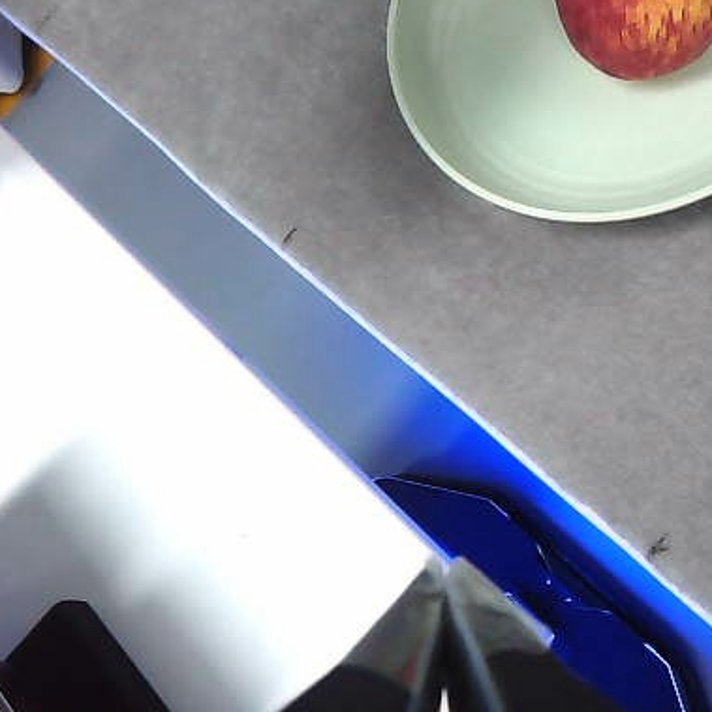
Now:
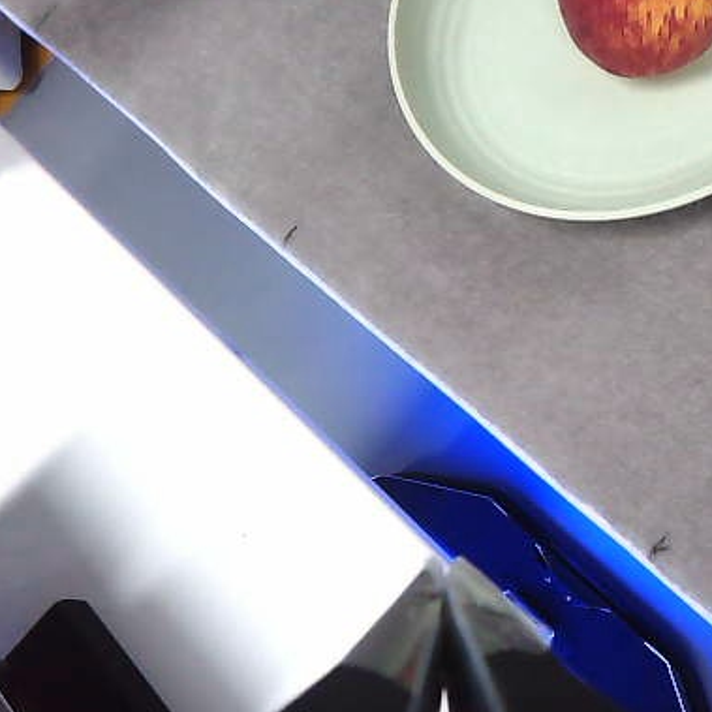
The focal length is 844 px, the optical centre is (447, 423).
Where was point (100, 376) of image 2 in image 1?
[100, 377]
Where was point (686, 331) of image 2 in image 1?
[685, 332]
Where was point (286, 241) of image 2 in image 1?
[285, 243]
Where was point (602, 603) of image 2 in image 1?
[602, 605]
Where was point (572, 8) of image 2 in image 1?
[569, 10]
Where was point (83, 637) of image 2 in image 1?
[83, 638]
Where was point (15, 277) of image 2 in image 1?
[16, 278]
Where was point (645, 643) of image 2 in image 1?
[644, 644]
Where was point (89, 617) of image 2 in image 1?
[89, 617]
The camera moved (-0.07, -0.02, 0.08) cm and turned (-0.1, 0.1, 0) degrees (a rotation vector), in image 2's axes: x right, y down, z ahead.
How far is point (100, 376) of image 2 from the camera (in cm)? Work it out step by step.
Match in image 1: (100, 377)
Lens distortion: small
Without the rotation = (100, 377) rotated by (0.1, -0.1, 0) degrees = (98, 375)
Disparity in x = 98 − 100 = -2 px, too small to triangulate
Depth ≈ 40.9 cm
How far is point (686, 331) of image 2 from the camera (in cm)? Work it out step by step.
Match in image 1: (685, 332)
Lens distortion: small
Without the rotation = (685, 332) rotated by (0.1, -0.1, 0) degrees = (683, 331)
Disparity in x = 683 − 686 = -3 px, too small to triangulate
Depth ≈ 33.1 cm
